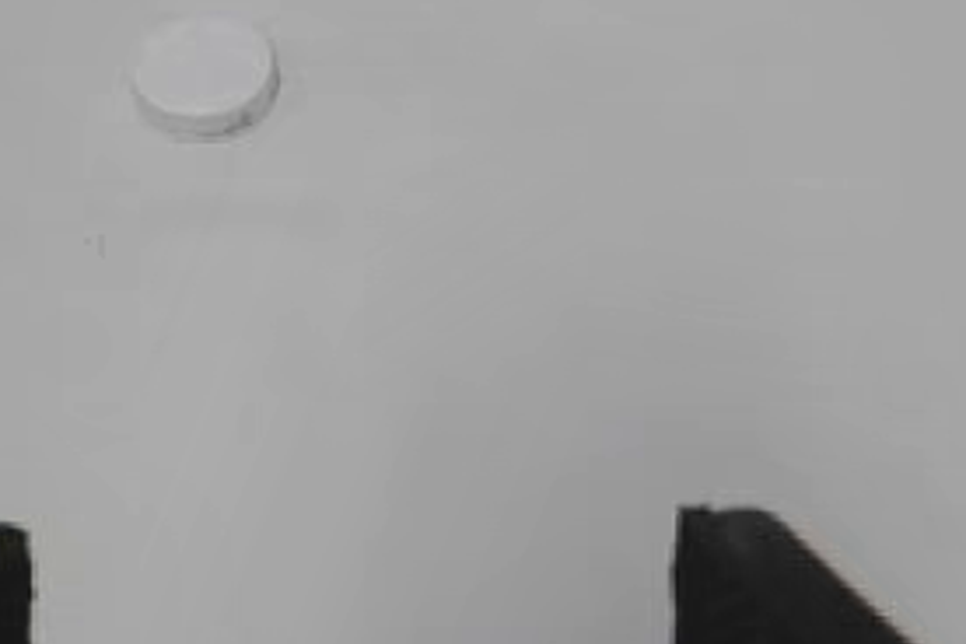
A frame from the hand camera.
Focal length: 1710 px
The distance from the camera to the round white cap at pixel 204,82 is 476 millimeters.
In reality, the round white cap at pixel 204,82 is 40 millimeters wide.
